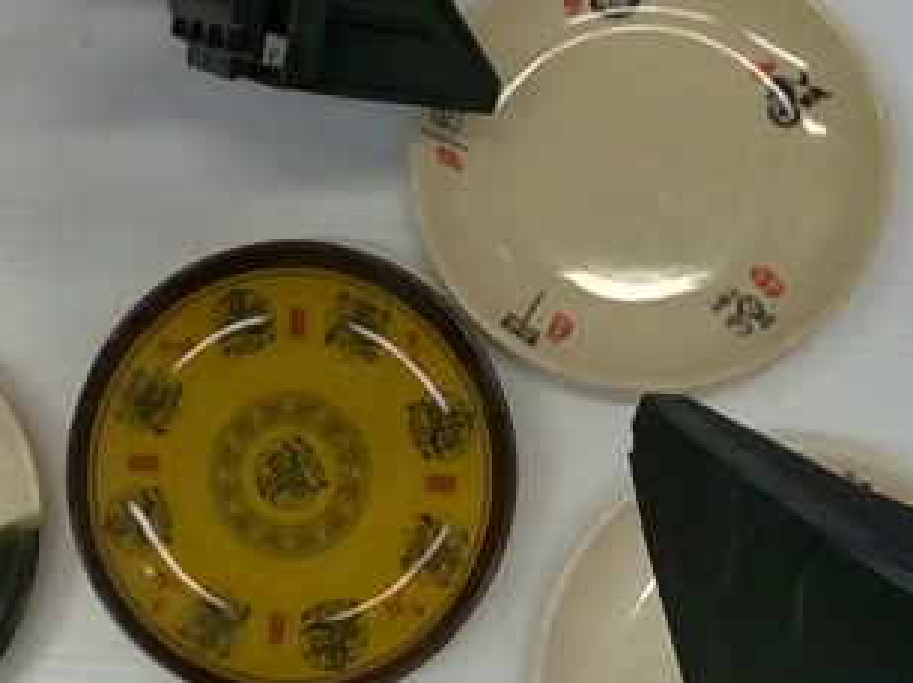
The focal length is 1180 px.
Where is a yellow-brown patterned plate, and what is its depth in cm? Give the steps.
Pixel: (293, 448)
Edge pixels: (70, 474), (514, 474)
Size in pixels = 514 − 70 = 444 px
True size ≈ 14.9 cm
Depth = focal length × true size ÷ size in pixels = 1180 × 14.9 ÷ 444 = 39.6 cm
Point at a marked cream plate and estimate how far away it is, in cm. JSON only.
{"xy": [666, 210], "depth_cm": 38.8}
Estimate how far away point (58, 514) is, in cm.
41.1
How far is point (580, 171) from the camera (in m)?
0.396
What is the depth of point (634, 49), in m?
0.400
